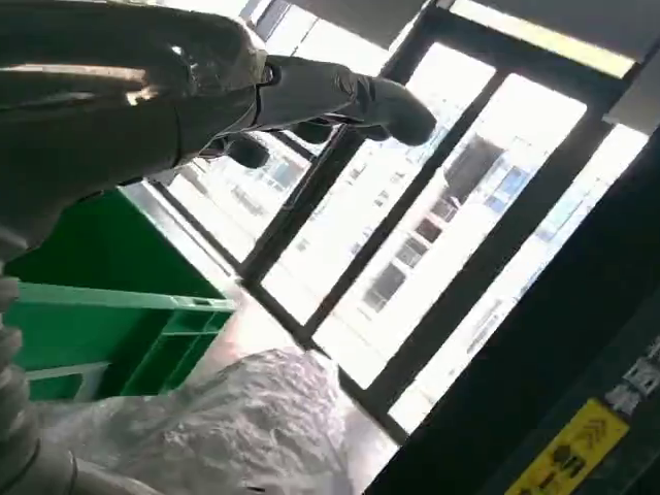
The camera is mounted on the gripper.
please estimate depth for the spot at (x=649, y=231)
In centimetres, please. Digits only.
21.6
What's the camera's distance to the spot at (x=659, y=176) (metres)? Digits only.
0.220
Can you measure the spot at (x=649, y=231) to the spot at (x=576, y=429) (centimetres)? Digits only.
10.2
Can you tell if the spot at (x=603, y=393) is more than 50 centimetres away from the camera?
No.
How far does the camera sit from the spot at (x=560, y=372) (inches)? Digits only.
8.5
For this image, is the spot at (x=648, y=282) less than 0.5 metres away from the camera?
Yes.
